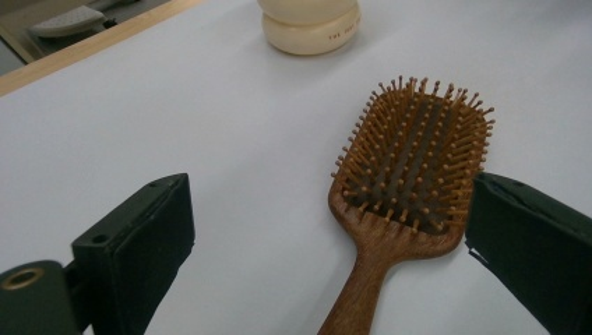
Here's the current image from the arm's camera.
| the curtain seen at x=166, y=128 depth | Can't see any curtain |
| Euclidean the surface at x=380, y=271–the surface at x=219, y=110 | 19.3cm |
